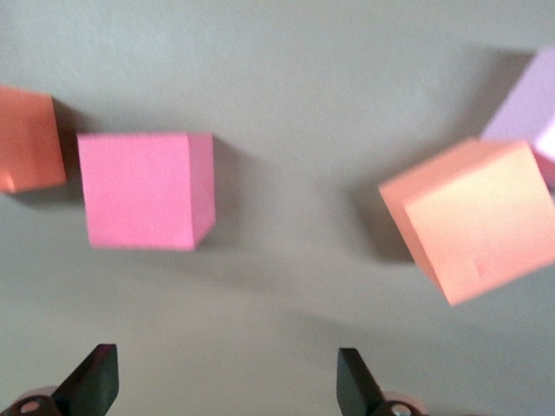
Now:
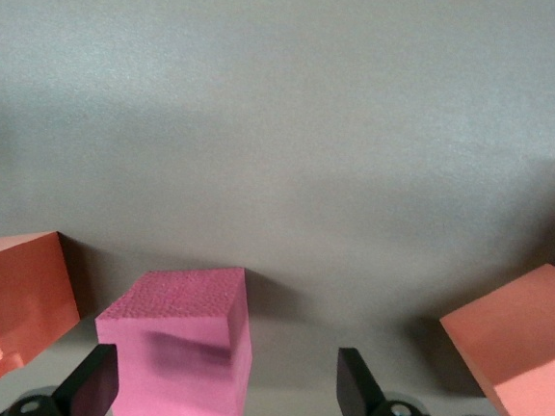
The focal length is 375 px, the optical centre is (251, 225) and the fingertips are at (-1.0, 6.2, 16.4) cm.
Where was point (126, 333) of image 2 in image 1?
[103, 152]
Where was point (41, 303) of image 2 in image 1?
[34, 148]
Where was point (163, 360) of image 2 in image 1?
[133, 176]
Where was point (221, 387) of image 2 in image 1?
[180, 203]
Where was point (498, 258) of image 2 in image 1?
[428, 132]
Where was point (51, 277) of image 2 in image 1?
[43, 130]
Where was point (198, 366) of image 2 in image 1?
[163, 183]
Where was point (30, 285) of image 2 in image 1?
[25, 128]
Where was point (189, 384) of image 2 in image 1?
[154, 199]
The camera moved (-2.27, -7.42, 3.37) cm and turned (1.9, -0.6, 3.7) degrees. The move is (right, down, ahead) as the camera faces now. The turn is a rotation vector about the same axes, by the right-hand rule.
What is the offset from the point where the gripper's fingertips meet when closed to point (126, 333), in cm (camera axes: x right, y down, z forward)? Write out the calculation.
Same point in image 1: (103, 152)
Lens distortion: small
Corrected for the turn = (103, 152) rotated by (-1.9, 0.6, -3.7) degrees = (104, 175)
Shift in y = 175 - 333 = -158 px
Pixels from centre = 175 - 225 = -50 px
Depth = (focal length * move down - pixels from centre * move ahead) / shift = (375 * (-7.42) - (-50) * 3.37) / (-158) = (-2782.5 - (-168.5)) / (-158) = -2614 / (-158) = 16.5 cm
Right of the camera = (x - centre x) * depth / focal length = (126 - 251) * 16.5 / 375 = -5.5 cm
Down from the camera = (y - centre y) * depth / focal length = (333 - 225) * 16.5 / 375 = 4.8 cm
Offset = (right, down, depth) - fingertips = (-5.5, 4.8, 16.5) - (-1.0, 6.2, 16.4) = (-4.5, -1.4, 0.1) cm
Would closing now pinch that exact spot? maybe
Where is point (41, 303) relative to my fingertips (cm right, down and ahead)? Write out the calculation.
Same point in image 1: (34, 148)
Lens distortion: small
Corrected for the turn = (34, 148) rotated by (-1.9, 0.6, -3.7) degrees = (36, 175)
Shift in y = 175 - 303 = -128 px
Pixels from centre = 175 - 225 = -50 px
Depth = (focal length * move down - pixels from centre * move ahead) / shift = (375 * (-7.42) - (-50) * 3.37) / (-128) = (-2782.5 - (-168.5)) / (-128) = -2614 / (-128) = 20.4 cm
Right of the camera = (x - centre x) * depth / focal length = (41 - 251) * 20.4 / 375 = -11.4 cm
Down from the camera = (y - centre y) * depth / focal length = (303 - 225) * 20.4 / 375 = 4.2 cm
Offset = (right, down, depth) - fingertips = (-11.4, 4.2, 20.4) - (-1.0, 6.2, 16.4) = (-10.4, -2.0, 4.0) cm
Would closing now pinch that exact spot? no
